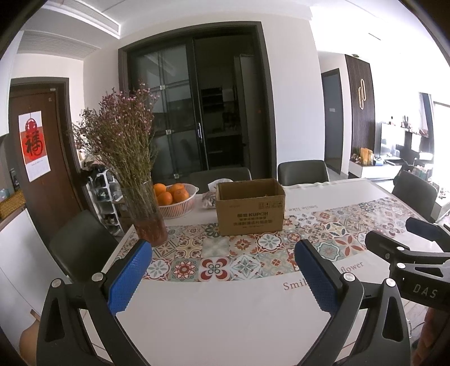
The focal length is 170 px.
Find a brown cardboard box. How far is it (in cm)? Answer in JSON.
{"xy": [249, 208], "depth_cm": 56.4}
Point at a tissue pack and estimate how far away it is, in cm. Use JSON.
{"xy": [209, 198], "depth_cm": 80.7}
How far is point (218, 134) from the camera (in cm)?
194.8
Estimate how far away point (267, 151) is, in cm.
185.1
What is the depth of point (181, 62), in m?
1.414
